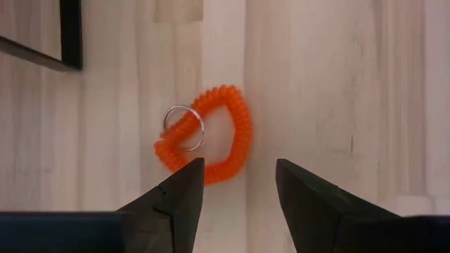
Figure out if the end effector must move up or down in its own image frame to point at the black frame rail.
up
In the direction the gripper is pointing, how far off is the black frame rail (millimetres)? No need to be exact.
33 mm
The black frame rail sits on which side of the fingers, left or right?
left
